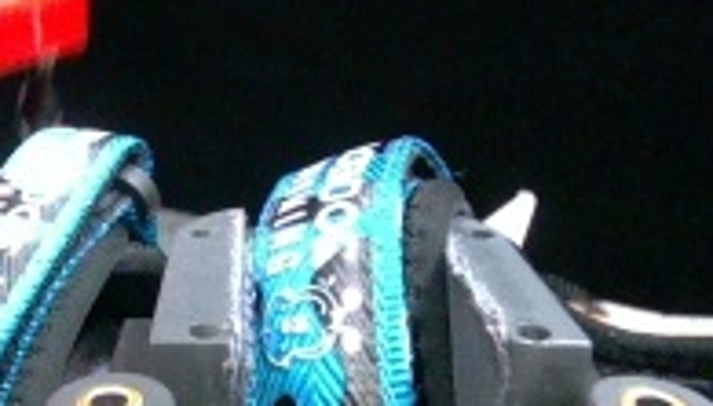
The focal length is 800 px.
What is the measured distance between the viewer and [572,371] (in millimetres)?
80

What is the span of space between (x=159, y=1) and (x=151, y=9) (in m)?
0.02

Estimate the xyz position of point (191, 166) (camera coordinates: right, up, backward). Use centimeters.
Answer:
(-33.2, 7.3, -156.5)

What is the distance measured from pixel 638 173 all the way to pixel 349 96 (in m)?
0.52

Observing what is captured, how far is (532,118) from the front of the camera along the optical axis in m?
1.42

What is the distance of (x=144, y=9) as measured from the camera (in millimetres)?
1408

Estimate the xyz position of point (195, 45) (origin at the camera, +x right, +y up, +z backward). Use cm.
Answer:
(-29.7, 28.7, -143.3)

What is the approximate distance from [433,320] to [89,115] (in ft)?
5.08

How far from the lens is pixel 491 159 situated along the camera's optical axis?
146.5 cm

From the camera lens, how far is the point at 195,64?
4.758 feet

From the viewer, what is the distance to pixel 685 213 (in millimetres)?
1472

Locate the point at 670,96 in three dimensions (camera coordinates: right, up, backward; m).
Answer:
(0.507, 0.172, -1.368)

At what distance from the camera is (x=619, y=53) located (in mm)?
1341

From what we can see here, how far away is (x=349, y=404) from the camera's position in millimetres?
87

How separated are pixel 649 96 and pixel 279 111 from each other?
629 mm

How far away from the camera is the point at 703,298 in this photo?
61.35 inches
